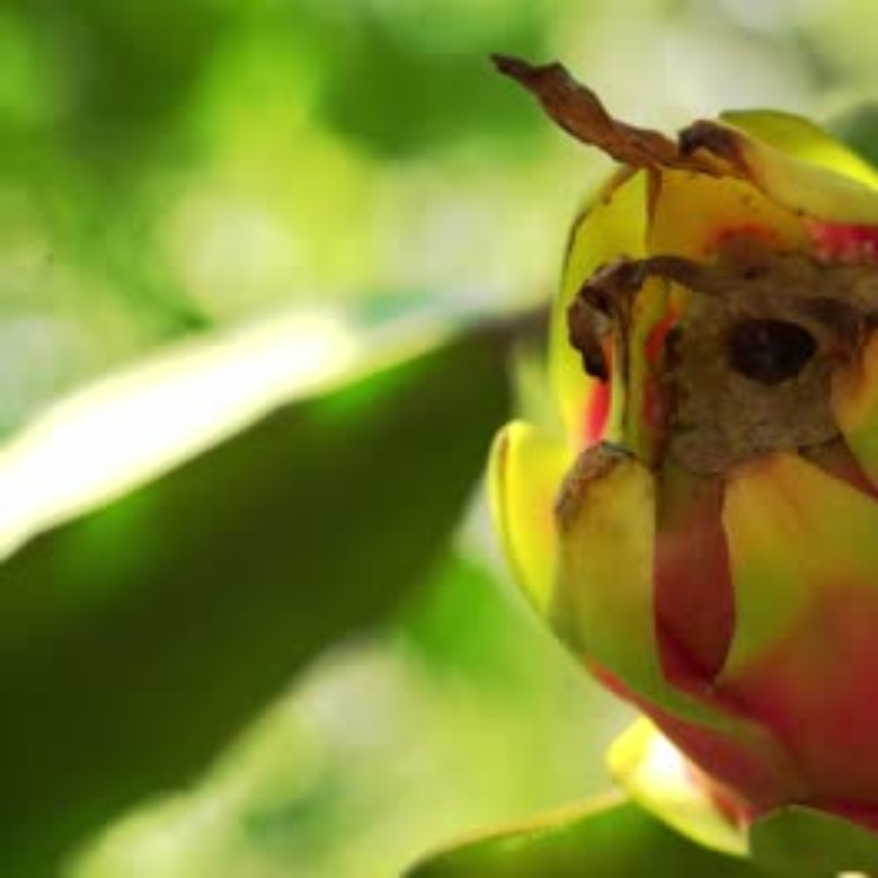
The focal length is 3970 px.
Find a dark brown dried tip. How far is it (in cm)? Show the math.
Pixel: (600, 121)
Edge pixels: (493, 61), (726, 174)
Size in the image = √((726 − 493)² + (174 − 61)²) = 259 px
Actual size ≈ 3.0 cm
Distance from the camera = focal length × actual size ÷ size in the image = 3970 × 3.0 ÷ 259 = 46.0 cm
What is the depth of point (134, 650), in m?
0.609
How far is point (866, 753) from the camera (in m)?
0.469
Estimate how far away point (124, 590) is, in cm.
60.2
